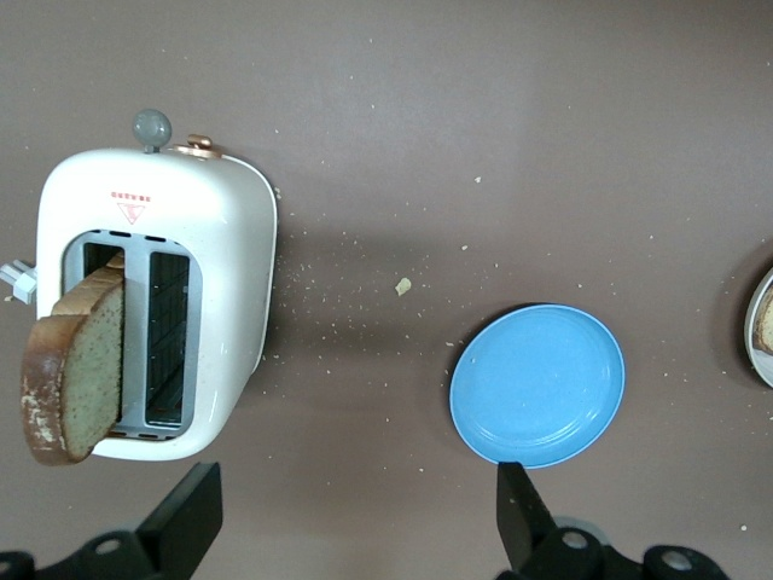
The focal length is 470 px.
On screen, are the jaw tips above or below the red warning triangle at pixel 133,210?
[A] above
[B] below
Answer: B
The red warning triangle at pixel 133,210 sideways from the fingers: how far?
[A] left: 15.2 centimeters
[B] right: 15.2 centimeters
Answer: A
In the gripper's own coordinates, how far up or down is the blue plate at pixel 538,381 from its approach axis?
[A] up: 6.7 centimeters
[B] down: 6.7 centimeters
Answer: B
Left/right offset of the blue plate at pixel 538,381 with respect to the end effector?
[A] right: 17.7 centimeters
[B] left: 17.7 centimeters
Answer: A
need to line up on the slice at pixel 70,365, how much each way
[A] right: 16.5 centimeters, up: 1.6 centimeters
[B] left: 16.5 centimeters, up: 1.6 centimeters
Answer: B
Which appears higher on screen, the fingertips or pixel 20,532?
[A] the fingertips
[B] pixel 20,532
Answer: A
